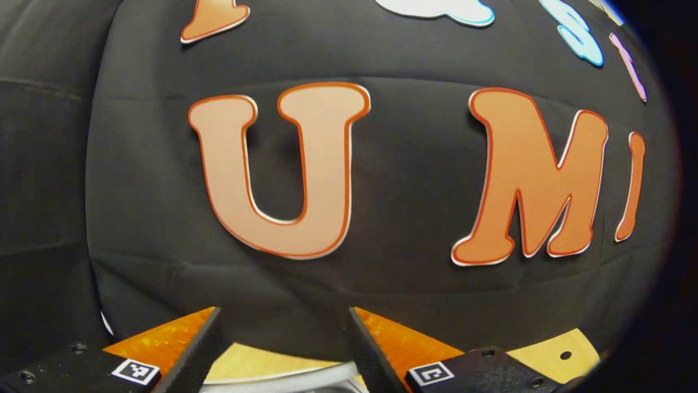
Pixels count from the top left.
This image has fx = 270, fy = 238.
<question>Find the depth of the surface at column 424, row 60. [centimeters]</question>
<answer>around 36.1 centimeters</answer>
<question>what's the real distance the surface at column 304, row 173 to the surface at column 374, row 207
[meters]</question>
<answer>around 0.127 meters</answer>
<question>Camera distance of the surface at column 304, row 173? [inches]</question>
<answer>around 15.8 inches</answer>
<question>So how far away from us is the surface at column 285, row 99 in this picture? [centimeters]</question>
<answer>around 36.3 centimeters</answer>
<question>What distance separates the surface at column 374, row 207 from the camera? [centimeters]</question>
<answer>around 42.4 centimeters</answer>
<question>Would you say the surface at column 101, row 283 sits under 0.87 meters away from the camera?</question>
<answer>yes</answer>
